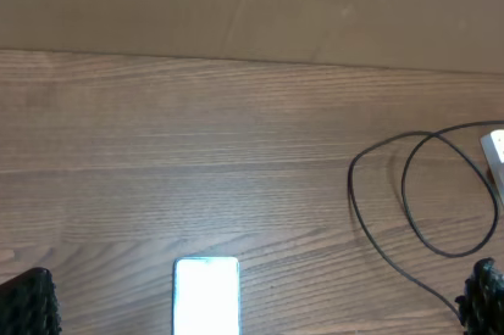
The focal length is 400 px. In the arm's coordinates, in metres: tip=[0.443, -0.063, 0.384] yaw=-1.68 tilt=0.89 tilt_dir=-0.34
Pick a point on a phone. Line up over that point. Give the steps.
Phone: at (205, 307)
Spot straight below the gripper: (149, 309)
Error right in the image ≈ 0.062 m
Error up in the image ≈ 0.004 m
Image right, in the arm's axes = (cos(yaw), sin(yaw)) = (cos(-1.68), sin(-1.68)) = (-0.109, -0.994)
Image up, in the arm's axes = (-sin(yaw), cos(yaw)) = (0.994, -0.109)
Move = error right × image right + error up × image up = 0.062 × (-0.109, -0.994) + 0.004 × (0.994, -0.109) = (-0.003, -0.062) m
Goal = tip + move = (0.443, -0.063) + (-0.003, -0.062) = (0.440, -0.125) m
Length of the move = √((-0.003)² + (-0.062)²) = 0.062 m
Lined up to begin with (within 0.02 m)? 0.062 ≥ 0.02, so no
